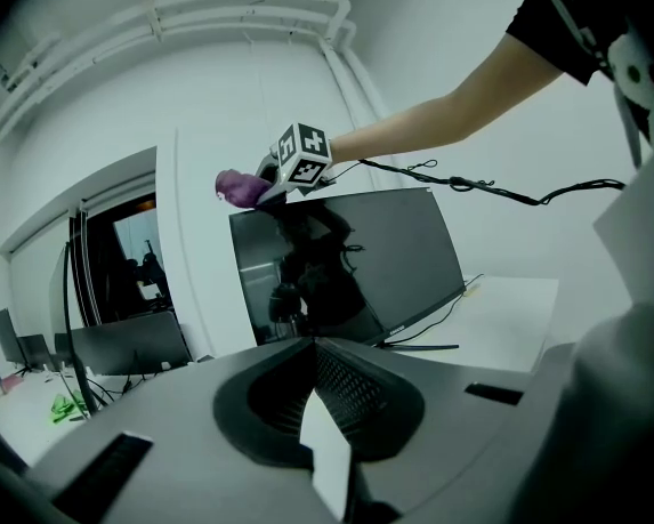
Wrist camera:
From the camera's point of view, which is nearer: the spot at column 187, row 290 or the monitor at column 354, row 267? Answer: Between the spot at column 187, row 290 and the monitor at column 354, row 267, the one more in the foreground is the monitor at column 354, row 267.
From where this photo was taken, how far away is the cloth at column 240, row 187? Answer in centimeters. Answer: The cloth at column 240, row 187 has a depth from the camera of 30.6cm.
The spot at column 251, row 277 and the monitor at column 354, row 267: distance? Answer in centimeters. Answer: The monitor at column 354, row 267 lies at a distance from the spot at column 251, row 277 of about 22.8cm.
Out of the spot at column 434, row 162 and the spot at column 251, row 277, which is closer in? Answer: From the camera's viewpoint, the closer of the spot at column 434, row 162 and the spot at column 251, row 277 is the spot at column 251, row 277.
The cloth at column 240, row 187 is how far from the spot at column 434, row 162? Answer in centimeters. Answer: Straight-line distance, the spot at column 434, row 162 to the cloth at column 240, row 187: 104.4cm.
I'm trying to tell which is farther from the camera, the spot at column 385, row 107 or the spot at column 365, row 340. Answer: Of the spot at column 385, row 107 and the spot at column 365, row 340, the camera is farther from the spot at column 385, row 107.
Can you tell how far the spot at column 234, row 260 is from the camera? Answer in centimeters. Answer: Along the camera's viewing axis, the spot at column 234, row 260 is 67.4cm out.
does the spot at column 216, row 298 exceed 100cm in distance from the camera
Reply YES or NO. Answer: NO
